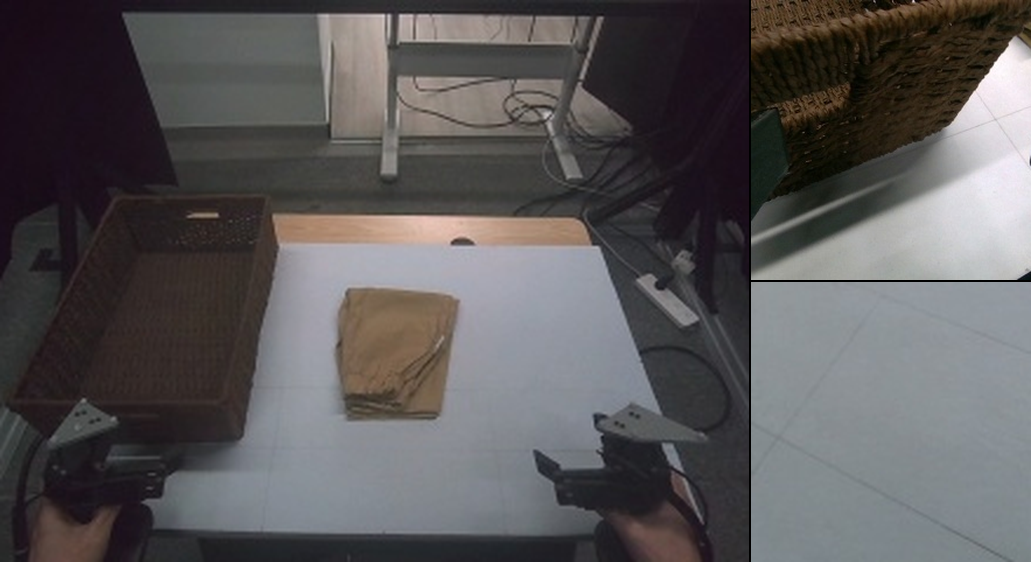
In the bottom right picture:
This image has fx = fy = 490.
Depth check: is the surface at column 864, row 431 in front of the surface at column 830, row 292 from the camera's point of view? (Y/N) Y
the surface at column 779, row 444 or the surface at column 967, row 343 nearer to camera Measured from the camera, the closer of the surface at column 779, row 444 and the surface at column 967, row 343 is the surface at column 779, row 444.
How far does the camera sit from the surface at column 846, row 511? Use inches. The depth of the surface at column 846, row 511 is 7.5 inches.
Calculate the distance from the surface at column 864, row 431 to the surface at column 779, row 444. Use inches. Measured in 3D, the distance from the surface at column 864, row 431 to the surface at column 779, row 444 is 1.4 inches.
